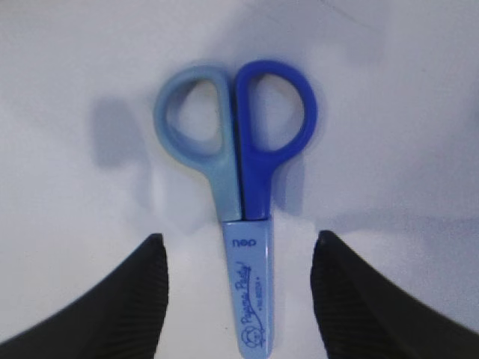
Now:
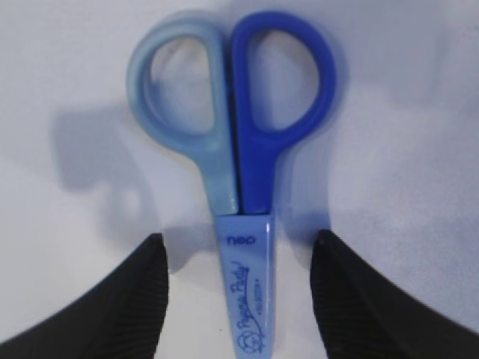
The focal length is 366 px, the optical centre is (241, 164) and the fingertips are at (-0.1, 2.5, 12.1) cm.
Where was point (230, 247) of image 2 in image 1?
[234, 248]
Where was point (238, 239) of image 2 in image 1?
[241, 242]
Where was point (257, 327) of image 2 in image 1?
[259, 323]
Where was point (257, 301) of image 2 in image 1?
[258, 297]
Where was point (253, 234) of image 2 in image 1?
[254, 238]
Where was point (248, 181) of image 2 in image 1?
[249, 192]
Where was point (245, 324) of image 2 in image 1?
[248, 320]
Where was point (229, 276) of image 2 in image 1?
[234, 274]
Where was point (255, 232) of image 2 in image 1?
[256, 235]
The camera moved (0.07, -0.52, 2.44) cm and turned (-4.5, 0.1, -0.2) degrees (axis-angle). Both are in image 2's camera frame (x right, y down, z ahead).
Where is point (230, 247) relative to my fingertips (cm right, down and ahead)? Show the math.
In image 1: (234, 248)
Lens distortion: small
Corrected for the turn = (234, 248) rotated by (4.5, -0.1, 0.2) degrees = (233, 218)
Shift in y = 218 - 247 = -29 px
Pixels from centre = 218 - 164 = 54 px
Depth = (focal length * move down - pixels from centre * move ahead) / shift = (366 * (-0.52) - 54 * 2.44) / (-29) = (-190.32 - 131.76) / (-29) = -322.08 / (-29) = 11.1 cm
Right of the camera = (x - centre x) * depth / focal length = (230 - 241) * 11.1 / 366 = -0.3 cm
Down from the camera = (y - centre y) * depth / focal length = (247 - 164) * 11.1 / 366 = 2.5 cm
Offset = (right, down, depth) - fingertips = (-0.3, 2.5, 11.1) - (-0.1, 2.5, 12.1) = (-0.2, 0.0, -1.0) cm
If I closed now, would that point be between the fingertips? yes
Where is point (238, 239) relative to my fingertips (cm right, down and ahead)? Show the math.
In image 1: (241, 242)
Lens distortion: small
Corrected for the turn = (241, 242) rotated by (4.5, -0.1, 0.2) degrees = (240, 212)
Shift in y = 212 - 239 = -27 px
Pixels from centre = 212 - 164 = 48 px
Depth = (focal length * move down - pixels from centre * move ahead) / shift = (366 * (-0.52) - 48 * 2.44) / (-27) = (-190.32 - 117.12) / (-27) = -307.44 / (-27) = 11.4 cm
Right of the camera = (x - centre x) * depth / focal length = (238 - 241) * 11.4 / 366 = -0.1 cm
Down from the camera = (y - centre y) * depth / focal length = (239 - 164) * 11.4 / 366 = 2.3 cm
Offset = (right, down, depth) - fingertips = (-0.1, 2.3, 11.4) - (-0.1, 2.5, 12.1) = (0.0, -0.2, -0.7) cm
If I closed now, would that point be between the fingertips? yes
